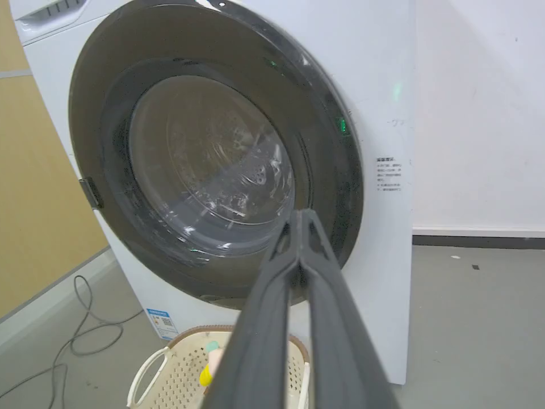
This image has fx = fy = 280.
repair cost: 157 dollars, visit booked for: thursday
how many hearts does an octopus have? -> an octopus has three hearts.
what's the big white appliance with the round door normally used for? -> it's normally used for washing clothes.
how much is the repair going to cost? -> the repair will cost 157 dollars.
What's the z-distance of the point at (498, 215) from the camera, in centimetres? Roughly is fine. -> 77 centimetres
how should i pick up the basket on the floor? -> lift it by its handles, keeping it level
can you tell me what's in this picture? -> a gripper reaches toward a white front-loading washing machine with its round door closed, with a cream basket holding a few things on the grey floor in front of it.
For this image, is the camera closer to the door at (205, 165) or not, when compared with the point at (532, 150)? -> yep
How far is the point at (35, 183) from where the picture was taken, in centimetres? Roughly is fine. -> 97 centimetres
